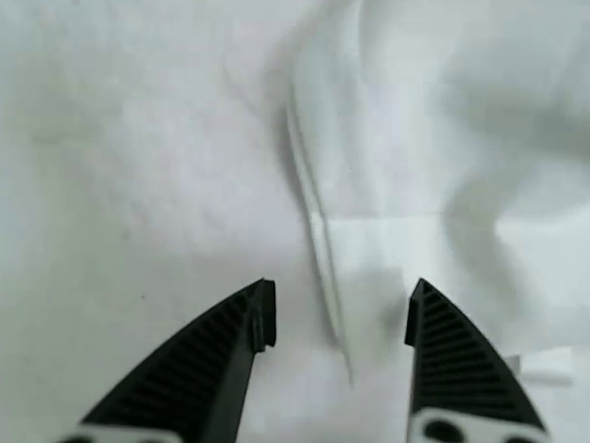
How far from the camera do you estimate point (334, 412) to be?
0.508 feet

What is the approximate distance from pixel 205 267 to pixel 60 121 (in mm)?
68

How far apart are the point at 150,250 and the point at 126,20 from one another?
0.073m

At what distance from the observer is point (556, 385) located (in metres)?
0.139

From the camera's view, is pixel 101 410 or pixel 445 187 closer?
pixel 101 410

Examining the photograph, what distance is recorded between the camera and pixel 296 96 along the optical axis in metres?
0.135

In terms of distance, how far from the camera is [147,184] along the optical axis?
0.487ft

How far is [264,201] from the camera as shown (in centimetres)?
14.5

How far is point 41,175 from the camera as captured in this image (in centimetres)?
15.2

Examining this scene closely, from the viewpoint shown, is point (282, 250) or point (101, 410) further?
point (282, 250)

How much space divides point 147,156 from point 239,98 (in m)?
0.036

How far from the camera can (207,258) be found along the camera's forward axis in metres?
0.151

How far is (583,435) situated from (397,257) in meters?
0.078

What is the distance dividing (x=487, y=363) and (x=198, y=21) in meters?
0.119

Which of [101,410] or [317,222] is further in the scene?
[317,222]

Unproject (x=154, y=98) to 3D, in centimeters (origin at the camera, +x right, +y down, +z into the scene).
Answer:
(-4.4, -3.9, 14.2)

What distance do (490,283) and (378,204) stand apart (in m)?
0.042

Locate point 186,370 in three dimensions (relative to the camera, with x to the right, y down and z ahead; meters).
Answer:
(-0.022, 0.031, 0.093)

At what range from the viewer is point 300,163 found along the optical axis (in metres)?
0.140

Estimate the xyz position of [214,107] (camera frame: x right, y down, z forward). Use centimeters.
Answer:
(-2.5, -3.6, 14.0)

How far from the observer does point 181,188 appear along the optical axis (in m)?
0.147
